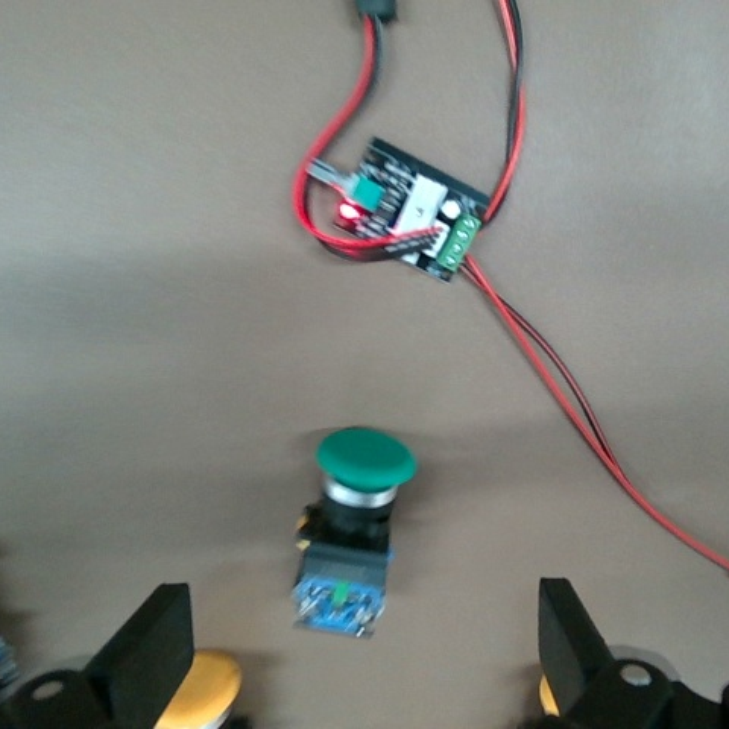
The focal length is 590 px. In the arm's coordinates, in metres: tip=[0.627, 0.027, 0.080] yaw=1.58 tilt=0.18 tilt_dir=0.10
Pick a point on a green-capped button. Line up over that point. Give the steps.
Green-capped button: pixel (362, 459)
Where the gripper would land: (375, 494)
Offset right in the picture: about -0.005 m
Offset up in the picture: about 0.012 m
Picture right, in the arm's axes = (cos(yaw), sin(yaw)) = (cos(1.58), sin(1.58)) = (-0.009, 1.000)
Picture up, in the arm's axes = (-sin(yaw), cos(yaw)) = (-1.000, -0.009)
Move = offset right * picture right + offset up * picture up = -0.005 * (-0.009, 1.000) + 0.012 * (-1.000, -0.009) = (-0.012, -0.005) m
Target = tip + move = (0.627, 0.027) + (-0.012, -0.005) = (0.615, 0.022) m
Length of the move = sqrt((-0.012)^2 + (-0.005)^2) = 0.013 m
Lined up to begin with (within 0.02 m)? 0.013 < 0.02, so yes
